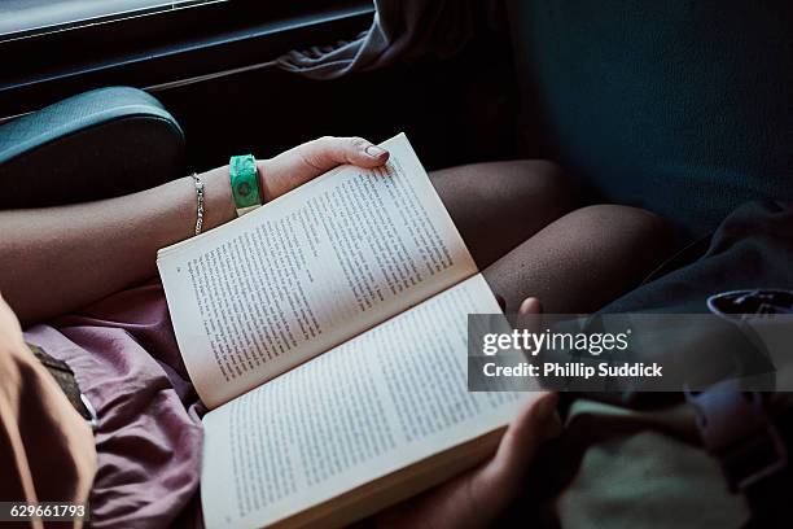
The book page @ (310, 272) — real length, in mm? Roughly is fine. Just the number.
188

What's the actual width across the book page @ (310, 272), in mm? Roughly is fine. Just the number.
115

